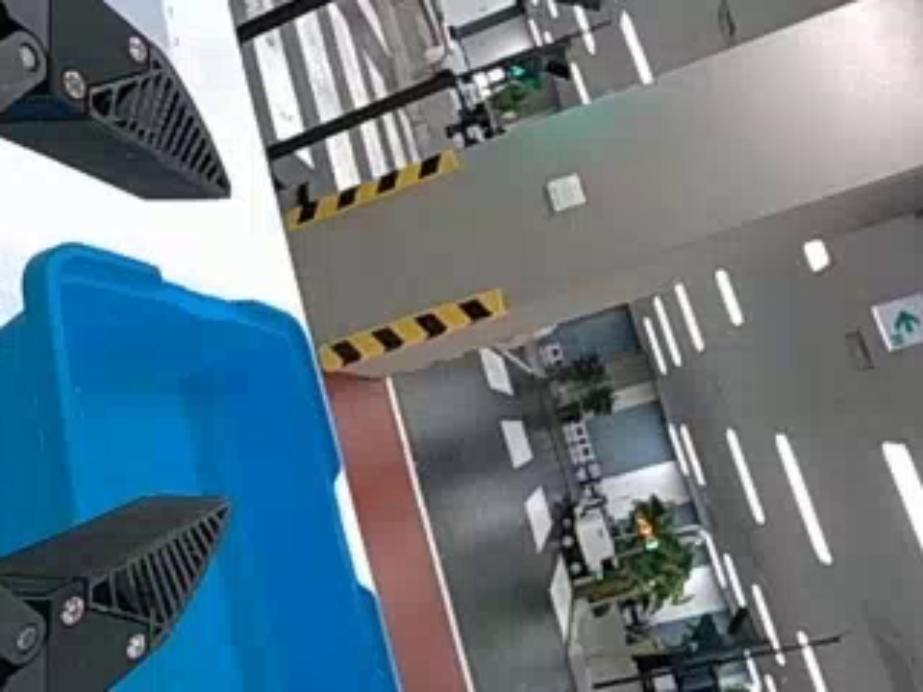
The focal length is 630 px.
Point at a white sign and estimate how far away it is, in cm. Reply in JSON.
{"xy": [907, 324], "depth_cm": 294.5}
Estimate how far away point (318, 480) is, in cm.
44.2
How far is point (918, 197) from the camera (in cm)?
253.4
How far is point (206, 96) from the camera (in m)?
0.61
